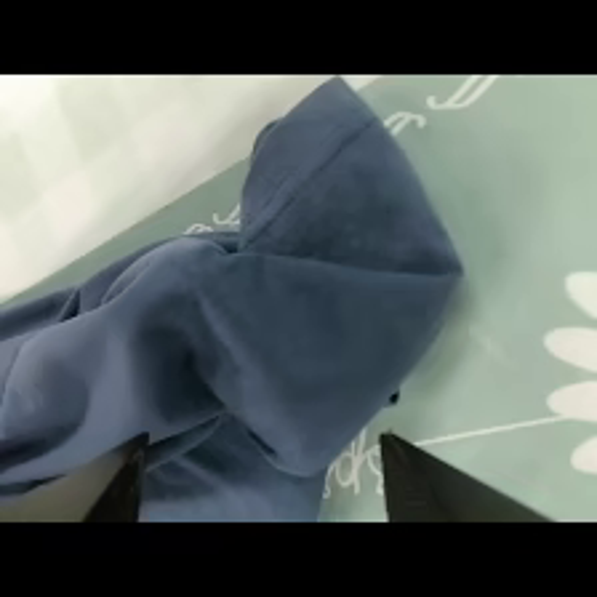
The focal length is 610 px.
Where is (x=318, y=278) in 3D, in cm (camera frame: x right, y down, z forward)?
(2.1, -1.9, 21.5)

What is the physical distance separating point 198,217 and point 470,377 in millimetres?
143

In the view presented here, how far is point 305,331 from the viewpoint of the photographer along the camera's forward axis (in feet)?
0.709

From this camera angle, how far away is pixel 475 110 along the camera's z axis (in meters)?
0.210

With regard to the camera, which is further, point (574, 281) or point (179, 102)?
point (179, 102)

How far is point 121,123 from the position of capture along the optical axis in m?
0.306

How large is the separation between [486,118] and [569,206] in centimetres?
4.1

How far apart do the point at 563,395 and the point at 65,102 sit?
277mm

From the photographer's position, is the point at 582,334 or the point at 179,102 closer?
the point at 582,334

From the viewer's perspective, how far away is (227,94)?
0.876ft

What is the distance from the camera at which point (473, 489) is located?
149 millimetres

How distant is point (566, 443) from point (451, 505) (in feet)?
0.315

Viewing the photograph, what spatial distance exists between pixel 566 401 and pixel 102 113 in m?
0.251

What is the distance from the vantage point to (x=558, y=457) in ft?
0.715

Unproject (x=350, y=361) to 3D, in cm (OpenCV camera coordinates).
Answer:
(3.2, 1.0, 21.7)

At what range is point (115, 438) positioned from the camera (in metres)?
0.253

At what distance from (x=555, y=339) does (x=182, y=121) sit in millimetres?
186

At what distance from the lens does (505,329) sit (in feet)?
0.719

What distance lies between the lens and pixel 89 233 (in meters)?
0.338

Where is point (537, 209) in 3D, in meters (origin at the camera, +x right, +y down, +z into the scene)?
(0.093, -0.041, 0.205)
